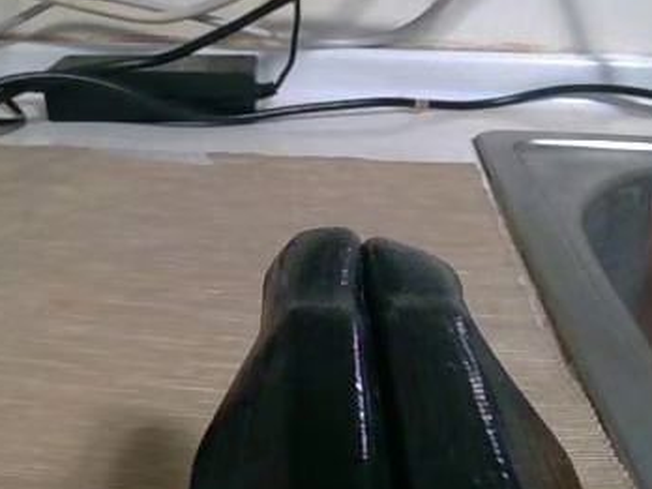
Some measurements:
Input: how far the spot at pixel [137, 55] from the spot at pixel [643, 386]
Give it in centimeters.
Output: 38.5 centimeters
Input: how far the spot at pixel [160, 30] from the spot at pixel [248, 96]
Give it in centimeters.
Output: 8.2 centimeters
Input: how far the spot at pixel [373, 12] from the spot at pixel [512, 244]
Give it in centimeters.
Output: 24.2 centimeters
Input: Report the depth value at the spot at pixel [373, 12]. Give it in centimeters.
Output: 50.5 centimeters
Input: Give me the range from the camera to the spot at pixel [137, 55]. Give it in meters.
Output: 0.499 meters
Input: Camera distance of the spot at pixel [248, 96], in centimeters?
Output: 47.4 centimeters
